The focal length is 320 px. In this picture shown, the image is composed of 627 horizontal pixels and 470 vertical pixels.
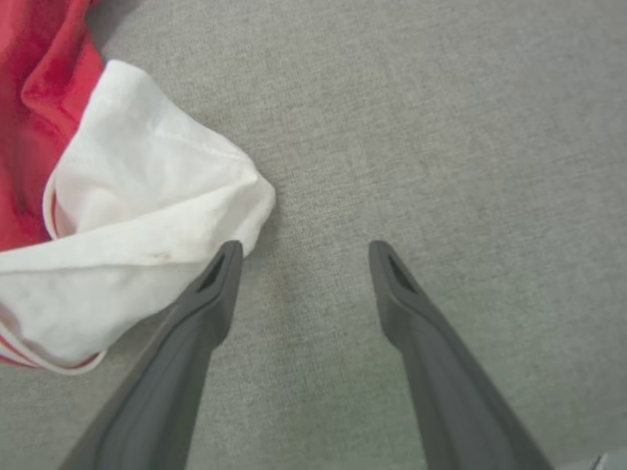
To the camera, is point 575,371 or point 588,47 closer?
point 575,371

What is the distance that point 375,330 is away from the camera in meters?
0.135

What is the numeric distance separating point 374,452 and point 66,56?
0.251 m

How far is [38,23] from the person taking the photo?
0.521 feet

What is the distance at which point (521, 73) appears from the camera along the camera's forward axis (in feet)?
0.493

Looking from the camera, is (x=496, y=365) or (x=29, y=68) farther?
(x=29, y=68)

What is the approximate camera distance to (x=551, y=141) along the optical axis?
5.65 inches

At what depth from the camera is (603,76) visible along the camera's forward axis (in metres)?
0.148

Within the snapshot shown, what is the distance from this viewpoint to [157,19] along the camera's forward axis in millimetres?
186

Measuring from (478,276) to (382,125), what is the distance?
79mm

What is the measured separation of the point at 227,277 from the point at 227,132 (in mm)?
94

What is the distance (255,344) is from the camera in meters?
0.135

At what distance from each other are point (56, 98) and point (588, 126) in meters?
0.267

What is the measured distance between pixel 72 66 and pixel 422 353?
0.738 ft

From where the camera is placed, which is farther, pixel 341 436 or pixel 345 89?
pixel 345 89

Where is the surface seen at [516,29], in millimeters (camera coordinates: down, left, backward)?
(-104, -103, -158)

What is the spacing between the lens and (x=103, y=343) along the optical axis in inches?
4.44

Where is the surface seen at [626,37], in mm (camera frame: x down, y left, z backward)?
(-99, -157, -152)

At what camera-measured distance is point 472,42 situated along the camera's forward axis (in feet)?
0.516

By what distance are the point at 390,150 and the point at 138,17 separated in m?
0.178

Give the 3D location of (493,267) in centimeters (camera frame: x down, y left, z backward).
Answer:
(1.4, -7.6, -13.7)
